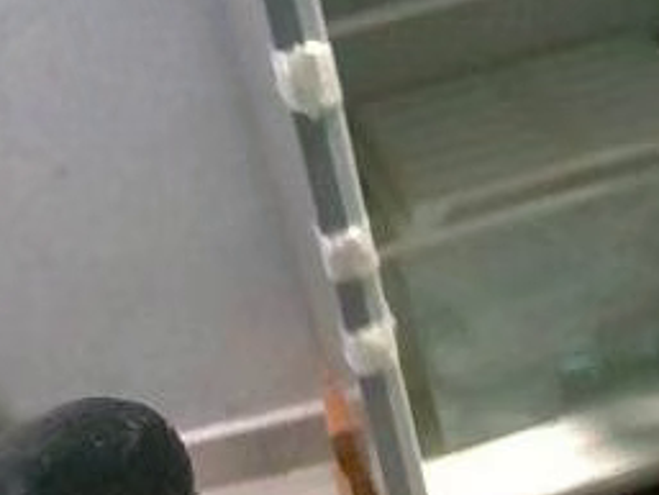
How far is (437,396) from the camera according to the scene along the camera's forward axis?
2.920 feet

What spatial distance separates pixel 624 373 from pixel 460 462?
6.74 inches

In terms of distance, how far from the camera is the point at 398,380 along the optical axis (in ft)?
2.55

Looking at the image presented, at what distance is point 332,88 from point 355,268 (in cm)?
12.5

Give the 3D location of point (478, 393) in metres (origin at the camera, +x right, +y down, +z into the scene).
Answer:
(0.128, 0.128, 0.899)

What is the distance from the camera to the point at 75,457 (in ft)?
0.27

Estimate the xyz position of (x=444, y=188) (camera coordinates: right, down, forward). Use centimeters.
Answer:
(9.1, -4.5, 84.4)

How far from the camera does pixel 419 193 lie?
0.85 m

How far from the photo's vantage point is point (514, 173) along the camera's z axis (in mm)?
847

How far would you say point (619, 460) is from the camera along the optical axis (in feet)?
2.85

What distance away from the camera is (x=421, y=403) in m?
0.89

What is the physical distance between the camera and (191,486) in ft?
0.34

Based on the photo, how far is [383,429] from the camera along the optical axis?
0.79m

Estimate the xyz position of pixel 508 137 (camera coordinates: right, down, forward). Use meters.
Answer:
(0.152, -0.091, 0.902)
